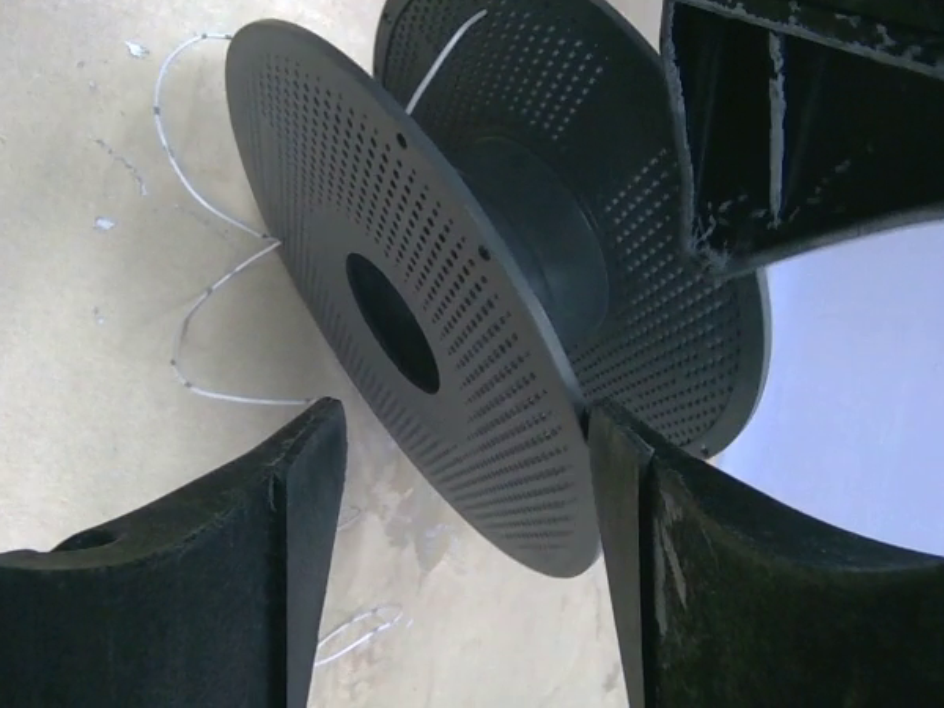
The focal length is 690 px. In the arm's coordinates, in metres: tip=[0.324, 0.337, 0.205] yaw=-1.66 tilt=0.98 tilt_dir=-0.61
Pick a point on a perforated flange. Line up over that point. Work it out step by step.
Perforated flange: pixel (420, 302)
Spot straight below the gripper: (209, 342)
Gap right in the image ≈ 0.009 m
Gap up in the image ≈ 0.023 m
Image right, in the arm's axes = (cos(yaw), sin(yaw)) = (cos(-1.66), sin(-1.66)) = (-0.089, -0.996)
Image up, in the arm's axes = (-sin(yaw), cos(yaw)) = (0.996, -0.089)
Move = gap right × image right + gap up × image up = 0.009 × (-0.089, -0.996) + 0.023 × (0.996, -0.089) = (0.022, -0.011) m
Goal = tip + move = (0.324, 0.337) + (0.022, -0.011) = (0.346, 0.326) m
Length of the move = √(0.022² + (-0.011)²) = 0.025 m
Lined up already (within 0.02 m)? 0.025 ≥ 0.02, so no
